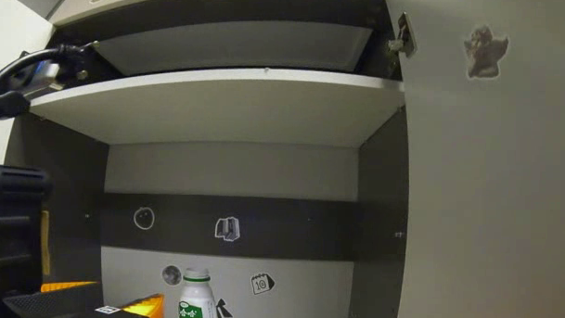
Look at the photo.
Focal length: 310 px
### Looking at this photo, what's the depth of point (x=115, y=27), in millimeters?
The depth is 371 mm.

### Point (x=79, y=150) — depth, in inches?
It's about 17.1 in away.

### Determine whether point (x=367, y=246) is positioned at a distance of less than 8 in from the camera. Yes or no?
No.

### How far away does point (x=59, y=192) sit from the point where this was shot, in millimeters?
Depth: 376 mm.

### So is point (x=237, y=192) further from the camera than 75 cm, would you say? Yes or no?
No.

